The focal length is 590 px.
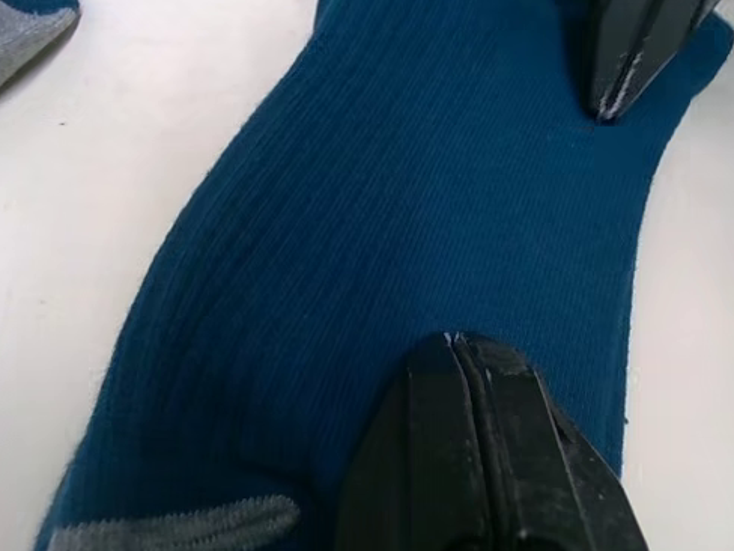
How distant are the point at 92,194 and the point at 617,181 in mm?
109

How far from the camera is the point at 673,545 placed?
94 mm

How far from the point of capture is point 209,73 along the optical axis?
0.14m

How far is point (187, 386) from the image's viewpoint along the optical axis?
83 millimetres

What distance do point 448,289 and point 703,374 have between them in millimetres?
55

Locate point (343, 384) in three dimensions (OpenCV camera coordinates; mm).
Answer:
(-3, 16, 87)

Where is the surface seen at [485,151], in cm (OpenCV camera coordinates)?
(2.3, -2.4, 11.6)

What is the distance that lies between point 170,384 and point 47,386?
3.5 centimetres

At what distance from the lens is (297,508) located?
0.254 feet

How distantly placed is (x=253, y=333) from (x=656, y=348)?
76mm

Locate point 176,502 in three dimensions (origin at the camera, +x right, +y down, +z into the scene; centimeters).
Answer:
(-2.4, 2.9, 7.5)

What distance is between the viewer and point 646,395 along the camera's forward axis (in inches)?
4.18

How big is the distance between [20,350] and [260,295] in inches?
1.95

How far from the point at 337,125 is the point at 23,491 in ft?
0.26

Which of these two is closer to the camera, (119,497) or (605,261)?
(119,497)

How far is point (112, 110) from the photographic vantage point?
0.14 m

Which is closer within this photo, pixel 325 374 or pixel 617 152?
pixel 325 374

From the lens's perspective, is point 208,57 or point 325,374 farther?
point 208,57

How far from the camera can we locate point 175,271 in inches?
3.72

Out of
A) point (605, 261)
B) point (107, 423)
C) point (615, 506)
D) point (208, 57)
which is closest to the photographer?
point (615, 506)

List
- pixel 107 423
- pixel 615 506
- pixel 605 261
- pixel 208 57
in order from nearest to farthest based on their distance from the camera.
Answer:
pixel 615 506
pixel 107 423
pixel 605 261
pixel 208 57

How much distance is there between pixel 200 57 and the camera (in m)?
0.15

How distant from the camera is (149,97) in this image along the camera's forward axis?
141mm
